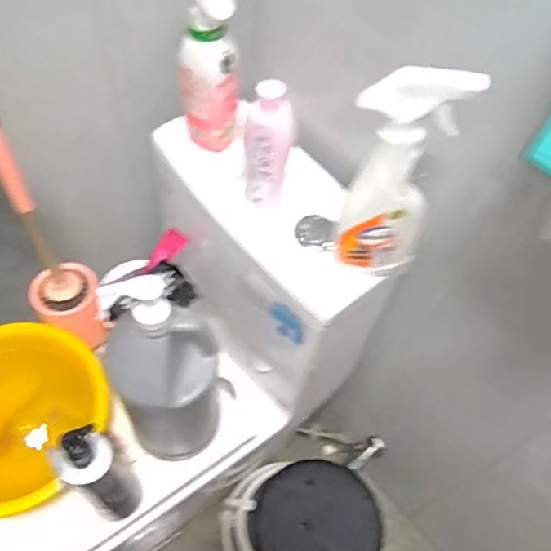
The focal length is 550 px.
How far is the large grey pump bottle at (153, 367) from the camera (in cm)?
73.1
